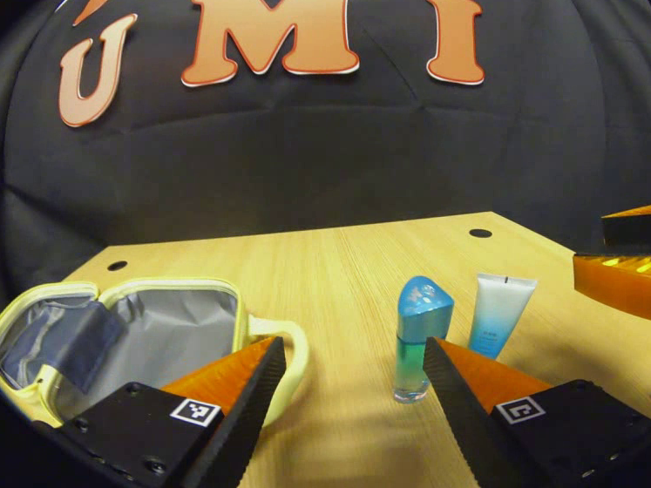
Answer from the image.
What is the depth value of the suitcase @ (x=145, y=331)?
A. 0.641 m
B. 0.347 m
B. 0.347 m
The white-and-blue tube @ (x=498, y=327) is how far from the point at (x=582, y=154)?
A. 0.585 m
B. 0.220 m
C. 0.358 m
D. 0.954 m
D. 0.954 m
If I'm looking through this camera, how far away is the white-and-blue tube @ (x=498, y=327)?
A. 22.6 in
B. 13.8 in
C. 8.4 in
C. 8.4 in
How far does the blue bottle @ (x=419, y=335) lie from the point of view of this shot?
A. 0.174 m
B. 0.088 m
A. 0.174 m
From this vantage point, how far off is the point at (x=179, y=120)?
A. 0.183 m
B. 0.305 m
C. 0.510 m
C. 0.510 m
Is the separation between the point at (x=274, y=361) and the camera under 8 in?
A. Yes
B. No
A. Yes
